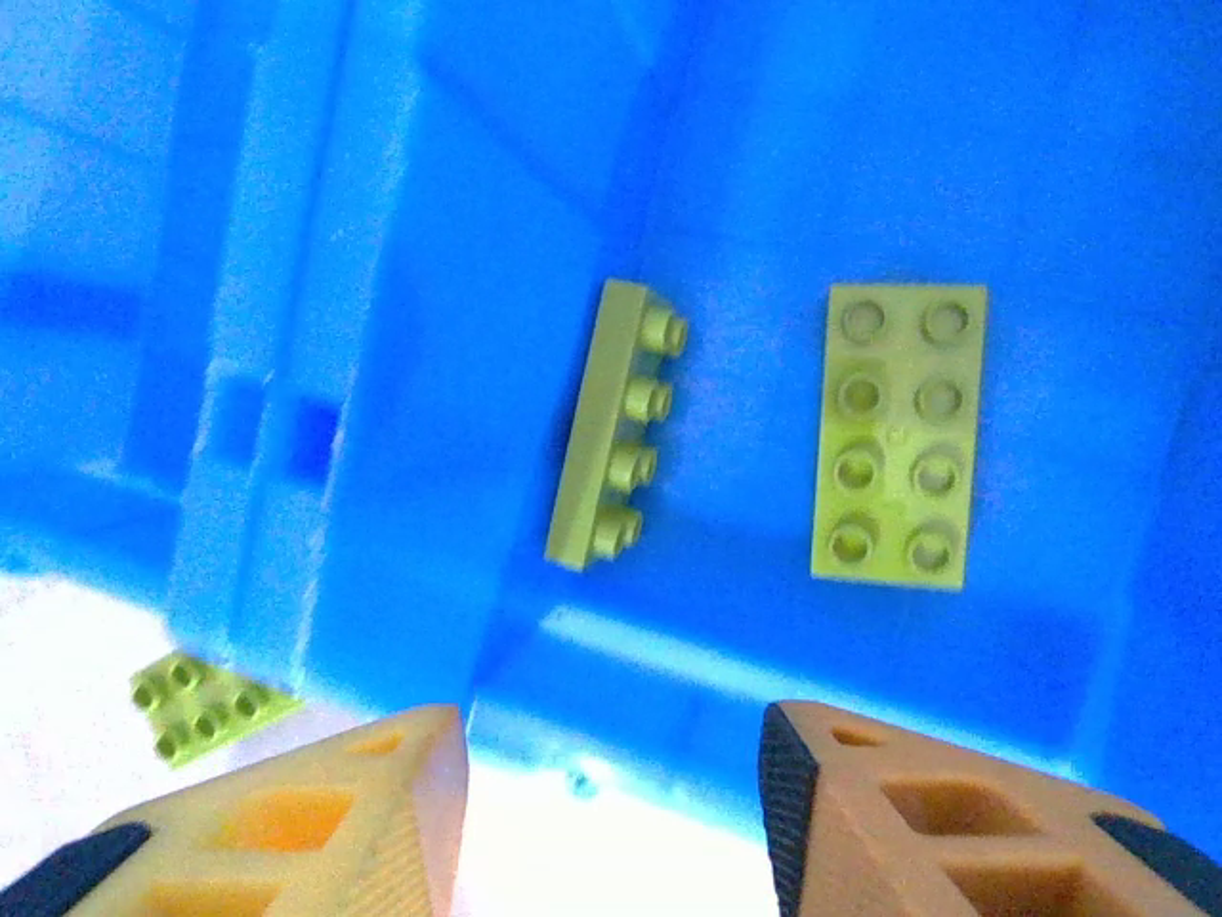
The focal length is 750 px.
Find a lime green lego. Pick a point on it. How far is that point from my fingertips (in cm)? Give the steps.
Where the fingertips would meet: pixel (614, 744), depth ≈ 9.3 cm
Lime green lego: pixel (905, 344), depth ≈ 15.7 cm
Forward = object depth - fingertip depth = 15.7 - 9.3 = 6.4 cm
Right of the fingertips ≈ 6.2 cm
Down from the fingertips ≈ -5.9 cm
Distance = √(forward² + right² + down²) = √(6.4² + 6.2² + (-5.9)²) = 10.7 cm
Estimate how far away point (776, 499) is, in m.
0.183
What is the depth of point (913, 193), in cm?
17.0
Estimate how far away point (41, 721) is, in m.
0.259
